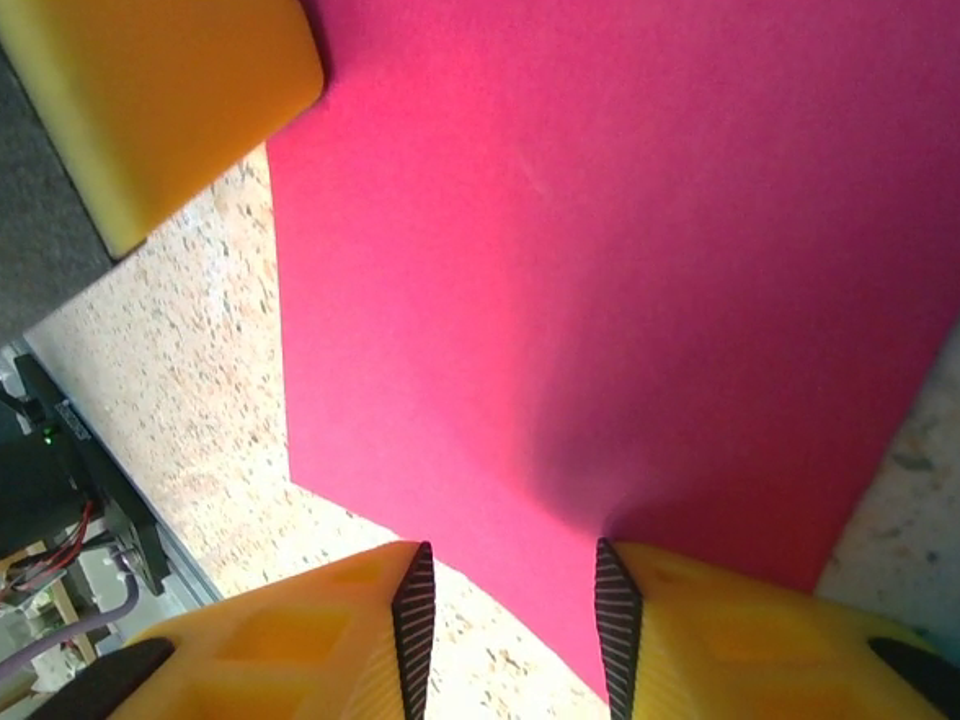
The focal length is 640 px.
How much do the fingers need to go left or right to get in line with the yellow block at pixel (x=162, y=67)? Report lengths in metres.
0.042m to the left

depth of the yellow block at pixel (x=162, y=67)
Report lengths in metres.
Roughly 0.074m

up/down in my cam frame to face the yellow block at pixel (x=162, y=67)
Up

